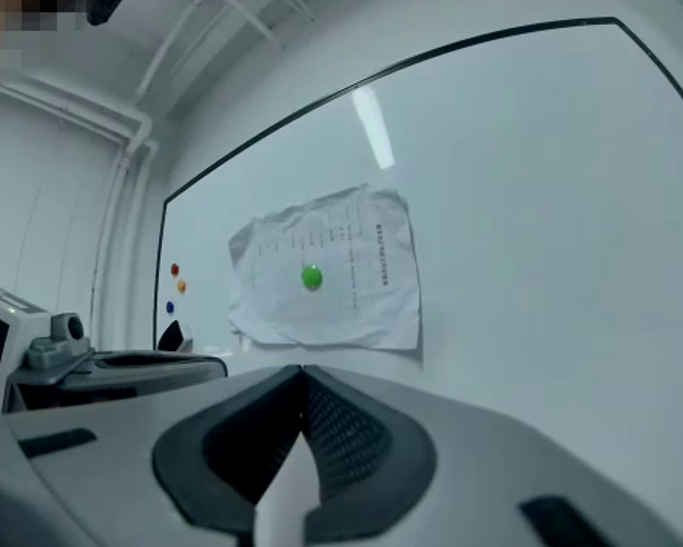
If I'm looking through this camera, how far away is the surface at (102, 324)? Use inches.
41.1

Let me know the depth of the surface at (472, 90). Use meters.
0.263

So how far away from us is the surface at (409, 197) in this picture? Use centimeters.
28.6

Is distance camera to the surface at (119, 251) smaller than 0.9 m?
Nope

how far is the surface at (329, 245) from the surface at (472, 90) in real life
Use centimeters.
31.0

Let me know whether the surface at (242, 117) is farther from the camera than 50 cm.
Yep

